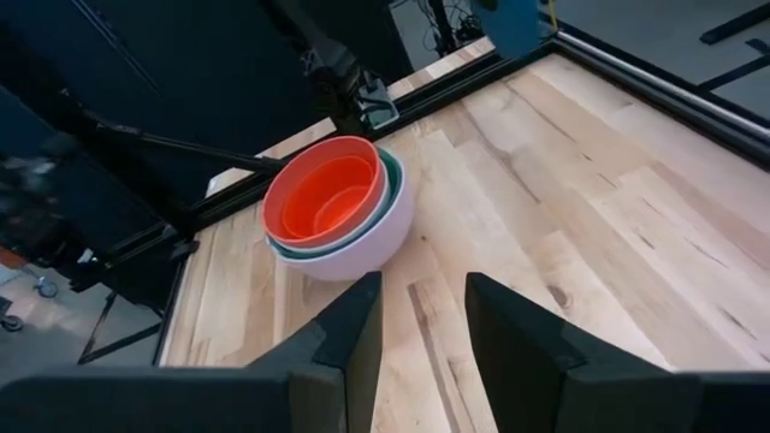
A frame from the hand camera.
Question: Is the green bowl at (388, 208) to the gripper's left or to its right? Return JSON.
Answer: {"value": "left"}

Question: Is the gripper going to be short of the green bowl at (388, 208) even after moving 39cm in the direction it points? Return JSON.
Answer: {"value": false}

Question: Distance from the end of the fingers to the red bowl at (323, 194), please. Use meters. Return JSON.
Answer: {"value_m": 0.406}

